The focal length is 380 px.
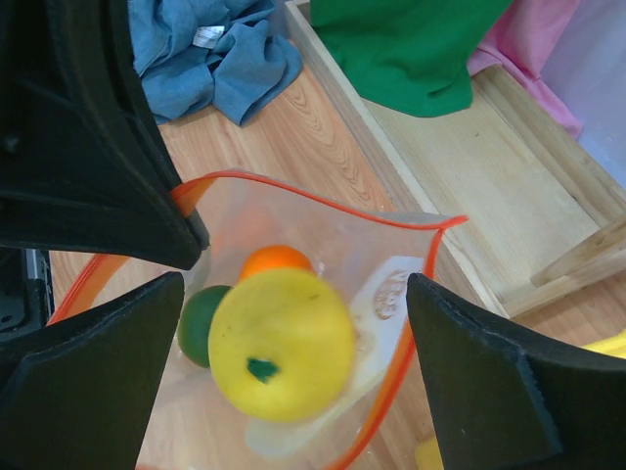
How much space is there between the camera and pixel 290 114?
1.838 ft

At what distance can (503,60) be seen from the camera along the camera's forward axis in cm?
54.2

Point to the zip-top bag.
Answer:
(391, 245)

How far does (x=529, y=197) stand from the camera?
1.608ft

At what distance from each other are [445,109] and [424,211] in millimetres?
222

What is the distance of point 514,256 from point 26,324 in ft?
1.804

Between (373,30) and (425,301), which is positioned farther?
(373,30)

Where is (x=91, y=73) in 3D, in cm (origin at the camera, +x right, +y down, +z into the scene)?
(-5.7, -4.1, 9.9)

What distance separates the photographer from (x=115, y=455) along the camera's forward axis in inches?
3.91

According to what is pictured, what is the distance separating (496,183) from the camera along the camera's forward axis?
1.641 feet

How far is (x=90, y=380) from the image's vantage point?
0.287 feet

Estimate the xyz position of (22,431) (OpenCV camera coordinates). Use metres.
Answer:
(-0.052, 0.036, 0.068)

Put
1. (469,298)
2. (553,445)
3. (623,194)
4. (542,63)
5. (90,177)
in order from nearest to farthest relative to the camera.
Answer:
(553,445) < (90,177) < (469,298) < (623,194) < (542,63)

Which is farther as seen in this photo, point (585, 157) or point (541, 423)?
point (585, 157)

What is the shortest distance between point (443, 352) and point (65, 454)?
9.7 centimetres

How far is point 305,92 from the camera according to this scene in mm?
582

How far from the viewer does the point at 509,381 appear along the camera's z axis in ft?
0.246

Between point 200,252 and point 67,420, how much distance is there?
0.091 m

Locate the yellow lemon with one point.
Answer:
(282, 343)
